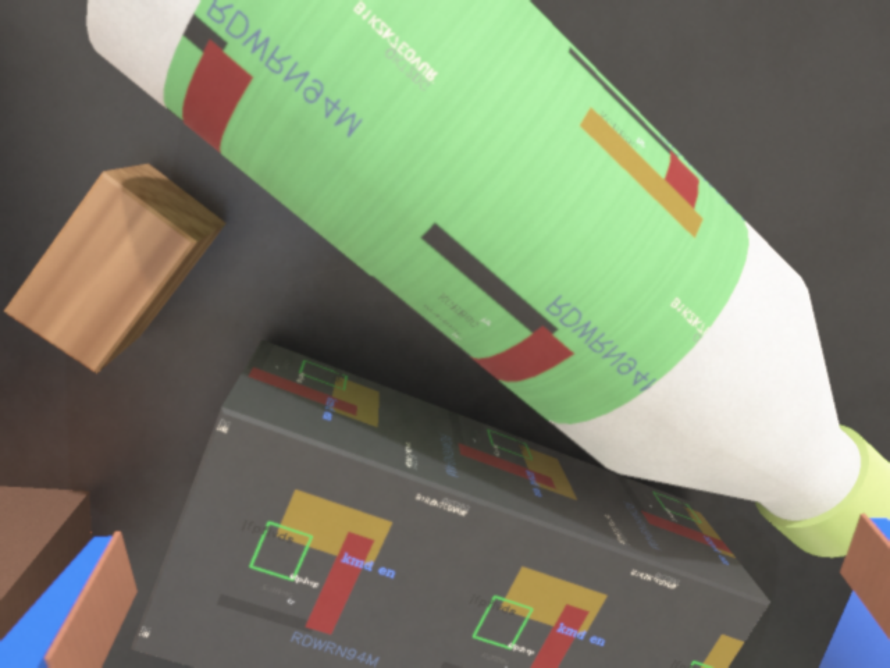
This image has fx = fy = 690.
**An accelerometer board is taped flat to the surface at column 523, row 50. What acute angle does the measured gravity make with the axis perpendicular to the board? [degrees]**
approx. 39°

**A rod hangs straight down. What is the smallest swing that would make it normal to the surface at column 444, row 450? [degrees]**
approx. 90°

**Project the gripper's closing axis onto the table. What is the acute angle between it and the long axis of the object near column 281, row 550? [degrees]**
approx. 24°

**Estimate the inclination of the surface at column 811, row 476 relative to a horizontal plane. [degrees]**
approx. 24°

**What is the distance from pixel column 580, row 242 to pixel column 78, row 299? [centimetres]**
approx. 10 centimetres

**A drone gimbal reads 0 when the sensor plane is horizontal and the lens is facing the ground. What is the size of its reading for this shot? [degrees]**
approx. 18°

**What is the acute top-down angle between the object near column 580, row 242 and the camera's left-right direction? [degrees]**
approx. 41°

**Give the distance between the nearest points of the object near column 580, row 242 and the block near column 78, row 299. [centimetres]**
approx. 2 centimetres

